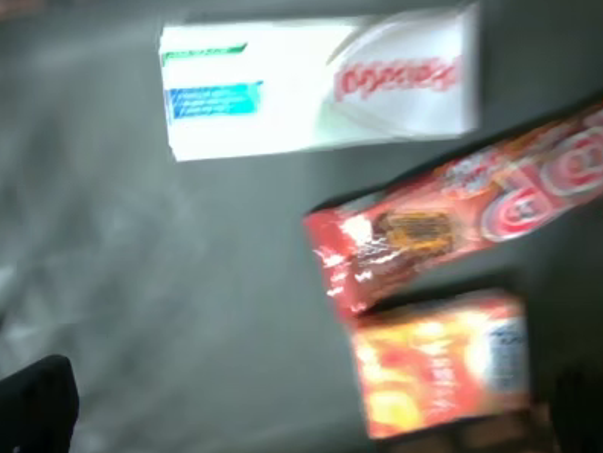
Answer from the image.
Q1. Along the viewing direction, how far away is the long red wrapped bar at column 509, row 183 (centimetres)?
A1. 21.2cm

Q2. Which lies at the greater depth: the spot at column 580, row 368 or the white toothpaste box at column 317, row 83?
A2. The spot at column 580, row 368

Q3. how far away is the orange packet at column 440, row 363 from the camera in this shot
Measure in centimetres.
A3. 22.1cm

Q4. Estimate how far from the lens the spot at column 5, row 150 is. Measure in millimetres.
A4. 216mm

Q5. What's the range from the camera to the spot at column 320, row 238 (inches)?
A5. 8.8in

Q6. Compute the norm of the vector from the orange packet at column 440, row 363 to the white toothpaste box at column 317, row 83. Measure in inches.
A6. 5.2in

